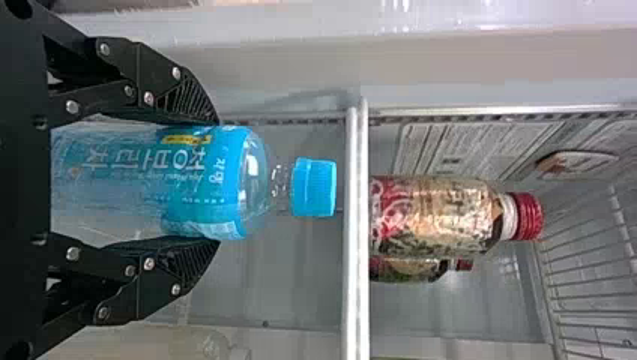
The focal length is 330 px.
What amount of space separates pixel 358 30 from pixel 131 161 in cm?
15.7

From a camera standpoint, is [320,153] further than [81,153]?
Yes

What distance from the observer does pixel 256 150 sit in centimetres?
17.3

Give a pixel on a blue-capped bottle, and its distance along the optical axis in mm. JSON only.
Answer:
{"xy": [150, 180], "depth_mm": 164}

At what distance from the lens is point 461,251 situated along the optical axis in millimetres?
236

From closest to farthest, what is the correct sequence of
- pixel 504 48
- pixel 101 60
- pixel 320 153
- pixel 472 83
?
pixel 101 60
pixel 504 48
pixel 472 83
pixel 320 153

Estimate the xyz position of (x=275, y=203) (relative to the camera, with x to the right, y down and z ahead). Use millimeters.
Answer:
(-26, 13, 178)

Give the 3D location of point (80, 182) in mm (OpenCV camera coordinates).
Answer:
(-128, 2, 170)

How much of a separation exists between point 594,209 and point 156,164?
473mm

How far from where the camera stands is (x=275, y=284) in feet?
1.81

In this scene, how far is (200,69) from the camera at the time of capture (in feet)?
0.81

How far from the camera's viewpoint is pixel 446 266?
0.38m

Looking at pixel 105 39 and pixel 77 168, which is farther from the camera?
pixel 77 168

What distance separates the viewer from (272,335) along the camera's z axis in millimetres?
507

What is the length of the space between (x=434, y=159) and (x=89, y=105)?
12.85 inches

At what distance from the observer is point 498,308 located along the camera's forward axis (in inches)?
19.80

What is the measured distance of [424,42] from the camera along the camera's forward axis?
21.2 centimetres

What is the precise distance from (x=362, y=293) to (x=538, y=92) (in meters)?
0.20
